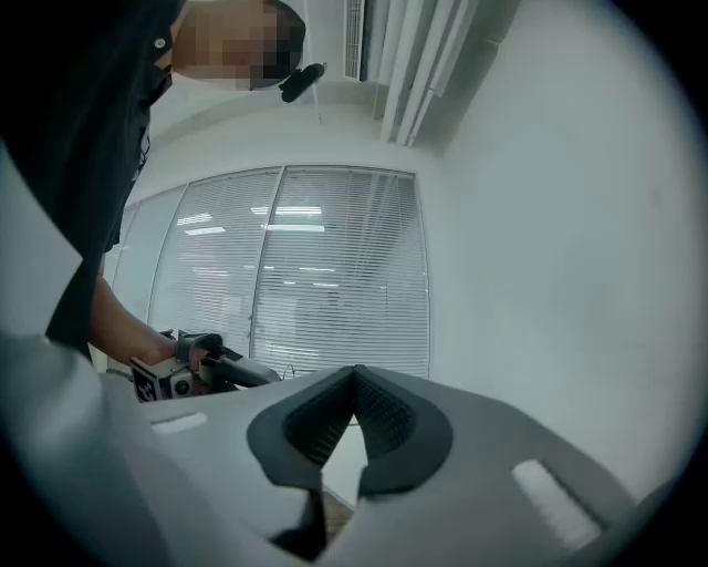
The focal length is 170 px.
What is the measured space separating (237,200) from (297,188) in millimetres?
523

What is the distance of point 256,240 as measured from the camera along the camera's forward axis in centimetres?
106.8

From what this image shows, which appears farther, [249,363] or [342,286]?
[342,286]

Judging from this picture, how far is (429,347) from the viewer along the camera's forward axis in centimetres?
90.1

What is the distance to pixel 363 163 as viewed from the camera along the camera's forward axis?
1.204 meters

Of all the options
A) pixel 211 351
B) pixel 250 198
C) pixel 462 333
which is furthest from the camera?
pixel 250 198

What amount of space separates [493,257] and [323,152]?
149.9cm

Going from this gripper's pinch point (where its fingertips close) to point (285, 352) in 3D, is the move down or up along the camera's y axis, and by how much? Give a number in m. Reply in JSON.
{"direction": "down", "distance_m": 0.361}

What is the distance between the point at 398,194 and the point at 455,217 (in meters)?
0.466

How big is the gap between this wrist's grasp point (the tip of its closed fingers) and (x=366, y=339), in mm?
892

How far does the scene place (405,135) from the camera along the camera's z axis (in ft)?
3.803

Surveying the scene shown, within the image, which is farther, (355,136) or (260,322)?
(355,136)

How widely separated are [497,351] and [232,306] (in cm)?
156.6

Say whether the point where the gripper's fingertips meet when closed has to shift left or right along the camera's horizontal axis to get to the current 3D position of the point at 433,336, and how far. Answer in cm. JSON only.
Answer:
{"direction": "right", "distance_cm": 46.7}

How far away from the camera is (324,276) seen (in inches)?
40.62

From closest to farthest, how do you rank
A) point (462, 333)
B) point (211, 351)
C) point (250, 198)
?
point (211, 351) < point (462, 333) < point (250, 198)

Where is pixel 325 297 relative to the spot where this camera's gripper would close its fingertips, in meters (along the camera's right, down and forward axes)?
(-0.169, 0.031, 0.897)

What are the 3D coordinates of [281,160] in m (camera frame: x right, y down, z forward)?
(-0.636, -1.072, 1.194)

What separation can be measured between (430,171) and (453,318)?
4.004ft

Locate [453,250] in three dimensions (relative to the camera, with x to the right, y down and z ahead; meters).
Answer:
(0.666, -0.222, 1.034)

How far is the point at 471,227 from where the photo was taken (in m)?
0.915

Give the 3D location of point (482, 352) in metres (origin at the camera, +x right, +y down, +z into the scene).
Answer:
(0.698, 0.377, 0.747)

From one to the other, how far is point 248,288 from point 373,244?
0.882m

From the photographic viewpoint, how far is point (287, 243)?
1.073m

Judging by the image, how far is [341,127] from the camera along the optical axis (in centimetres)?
130.6

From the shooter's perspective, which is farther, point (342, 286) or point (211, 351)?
point (342, 286)

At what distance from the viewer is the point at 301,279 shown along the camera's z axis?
102.2 centimetres
